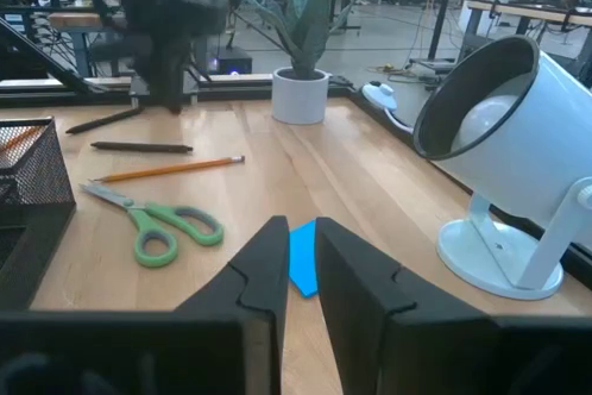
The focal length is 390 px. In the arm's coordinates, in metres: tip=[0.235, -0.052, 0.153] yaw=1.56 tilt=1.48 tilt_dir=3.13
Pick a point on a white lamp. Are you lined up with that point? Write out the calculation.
White lamp: pixel (527, 170)
Where the gripper would land if lowered vertically: below the image
Error right in the image ≈ 0.170 m
Error up in the image ≈ 0.149 m
Image right, in the arm's axes = (cos(yaw), sin(yaw)) = (cos(1.56), sin(1.56)) = (0.011, 1.000)
Image up, in the arm's axes = (-sin(yaw), cos(yaw)) = (-1.000, 0.011)
Move = error right * image right + error up * image up = 0.170 * (0.011, 1.000) + 0.149 * (-1.000, 0.011) = (-0.147, 0.172) m
Target = tip + move = (0.235, -0.052) + (-0.147, 0.172) = (0.088, 0.120) m
Length of the move = sqrt((-0.147)^2 + 0.172^2) = 0.226 m
Lined up (within 0.02 m)? 0.226 >= 0.02, so no
